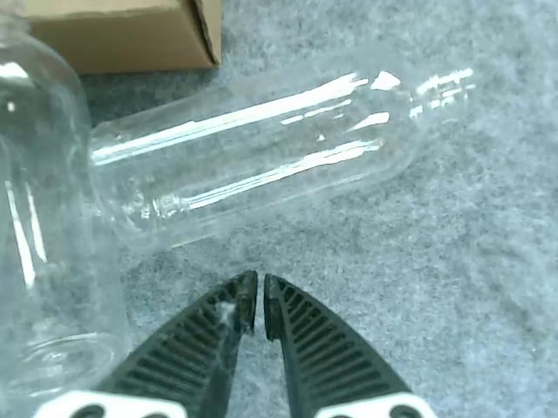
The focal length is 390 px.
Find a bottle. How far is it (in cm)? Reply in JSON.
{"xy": [187, 169], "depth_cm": 14.3}
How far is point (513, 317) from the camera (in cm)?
13.1
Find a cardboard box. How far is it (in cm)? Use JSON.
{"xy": [101, 35], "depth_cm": 11.8}
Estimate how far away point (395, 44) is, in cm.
14.5
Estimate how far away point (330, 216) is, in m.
0.14
